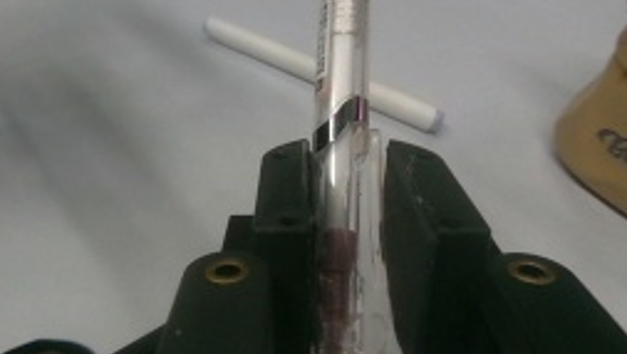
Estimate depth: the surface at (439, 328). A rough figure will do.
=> Maybe 3 in.
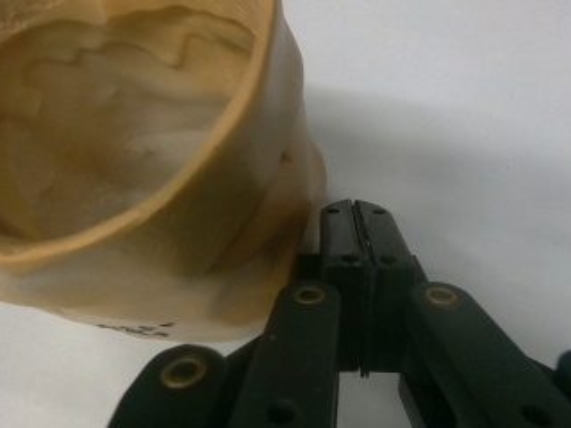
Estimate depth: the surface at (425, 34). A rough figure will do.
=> Maybe 6 in.
